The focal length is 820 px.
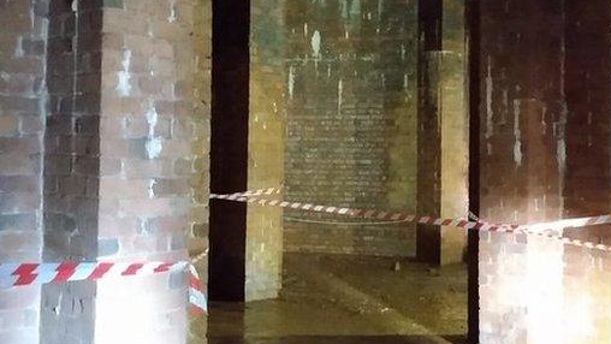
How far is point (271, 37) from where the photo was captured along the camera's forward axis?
30.9 feet

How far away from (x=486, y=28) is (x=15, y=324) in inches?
170

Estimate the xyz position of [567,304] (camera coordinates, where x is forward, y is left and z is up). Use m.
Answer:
(6.48, -2.11, -1.07)

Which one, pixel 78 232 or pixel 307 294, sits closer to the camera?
pixel 78 232

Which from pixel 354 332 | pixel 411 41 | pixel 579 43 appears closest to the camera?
pixel 579 43

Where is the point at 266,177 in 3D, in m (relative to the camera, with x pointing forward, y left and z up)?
(9.52, 0.44, -0.06)

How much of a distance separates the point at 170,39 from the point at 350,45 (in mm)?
9483

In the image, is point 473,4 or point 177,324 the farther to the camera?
point 473,4

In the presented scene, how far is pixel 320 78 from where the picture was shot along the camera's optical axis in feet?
43.6

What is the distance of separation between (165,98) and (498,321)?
12.8 feet

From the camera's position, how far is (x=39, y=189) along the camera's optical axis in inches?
161

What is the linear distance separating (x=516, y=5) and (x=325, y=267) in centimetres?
600

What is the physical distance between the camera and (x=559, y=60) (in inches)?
254

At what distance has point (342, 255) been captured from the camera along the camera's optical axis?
12785mm

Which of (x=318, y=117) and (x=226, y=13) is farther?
(x=318, y=117)

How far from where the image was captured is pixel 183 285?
12.7ft

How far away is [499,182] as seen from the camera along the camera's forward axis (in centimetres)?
658

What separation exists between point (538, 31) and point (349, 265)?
6.11 meters

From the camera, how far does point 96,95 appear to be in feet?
12.0

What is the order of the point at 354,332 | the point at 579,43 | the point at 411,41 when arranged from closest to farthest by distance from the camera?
the point at 579,43
the point at 354,332
the point at 411,41

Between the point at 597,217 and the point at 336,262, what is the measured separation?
6136mm

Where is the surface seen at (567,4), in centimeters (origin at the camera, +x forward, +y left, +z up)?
(645, -213, 137)

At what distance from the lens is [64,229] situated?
392 cm
